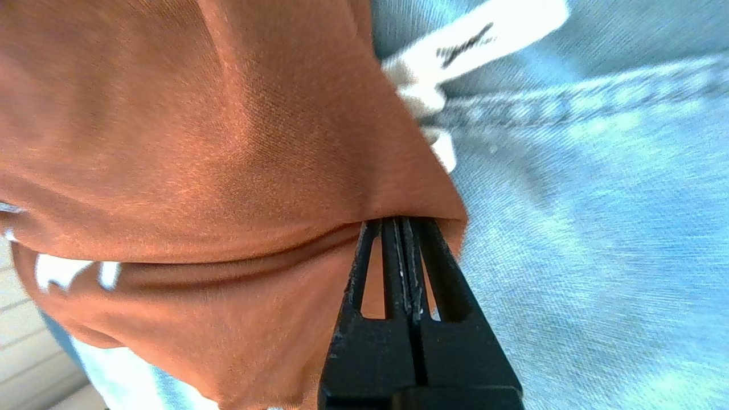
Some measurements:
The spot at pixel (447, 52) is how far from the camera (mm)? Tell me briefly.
Depth: 91 mm.
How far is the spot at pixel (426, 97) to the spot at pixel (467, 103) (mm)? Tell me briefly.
It comes to 11 mm.
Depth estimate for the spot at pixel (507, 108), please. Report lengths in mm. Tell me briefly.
It's 96 mm away.
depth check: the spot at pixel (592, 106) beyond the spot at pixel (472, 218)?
No.
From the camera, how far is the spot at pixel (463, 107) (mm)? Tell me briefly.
Its depth is about 100 mm.
